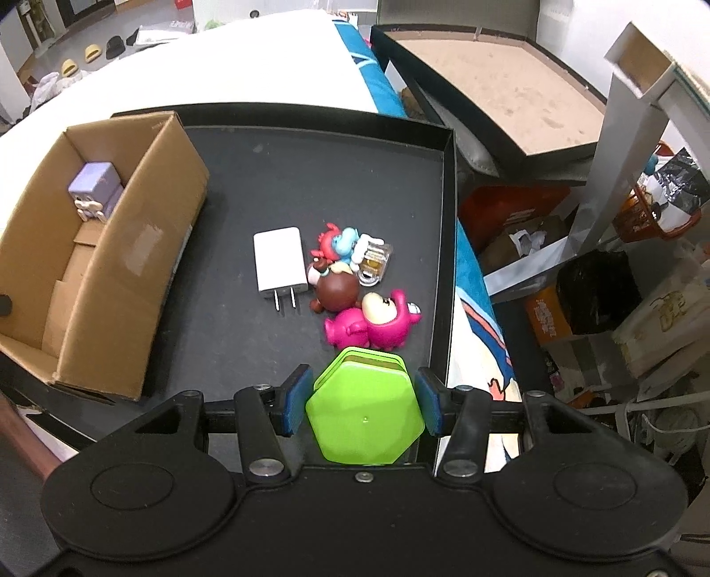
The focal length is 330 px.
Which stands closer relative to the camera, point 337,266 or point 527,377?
point 337,266

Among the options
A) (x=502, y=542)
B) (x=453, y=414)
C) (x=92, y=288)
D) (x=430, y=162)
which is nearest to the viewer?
(x=502, y=542)

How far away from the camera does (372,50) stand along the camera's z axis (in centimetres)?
43.5

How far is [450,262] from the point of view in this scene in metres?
0.25

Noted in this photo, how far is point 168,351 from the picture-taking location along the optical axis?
22.8 cm

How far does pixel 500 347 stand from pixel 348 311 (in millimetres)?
142

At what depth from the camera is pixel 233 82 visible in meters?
0.34

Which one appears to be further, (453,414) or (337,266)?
(337,266)

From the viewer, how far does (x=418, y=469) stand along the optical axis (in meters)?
0.06

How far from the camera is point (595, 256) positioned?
0.52 m

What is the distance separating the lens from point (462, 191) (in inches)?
15.81

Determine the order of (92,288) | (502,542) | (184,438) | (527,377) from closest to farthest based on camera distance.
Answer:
(502,542), (184,438), (92,288), (527,377)

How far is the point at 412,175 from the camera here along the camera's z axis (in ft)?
0.99

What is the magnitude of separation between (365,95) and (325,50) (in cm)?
12.2

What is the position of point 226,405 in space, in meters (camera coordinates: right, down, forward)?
(-0.043, 0.034, 0.092)

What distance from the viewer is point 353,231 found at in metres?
0.25

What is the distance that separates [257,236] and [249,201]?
5.5 cm

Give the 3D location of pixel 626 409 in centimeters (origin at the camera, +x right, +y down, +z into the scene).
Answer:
(47.2, 20.9, 43.4)

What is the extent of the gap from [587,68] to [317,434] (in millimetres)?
828

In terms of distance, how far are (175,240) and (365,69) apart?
12.74 inches

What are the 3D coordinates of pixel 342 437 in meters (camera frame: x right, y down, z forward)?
(-0.009, 0.056, 0.121)

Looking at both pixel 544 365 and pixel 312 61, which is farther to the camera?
pixel 544 365

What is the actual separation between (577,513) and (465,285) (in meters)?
0.25
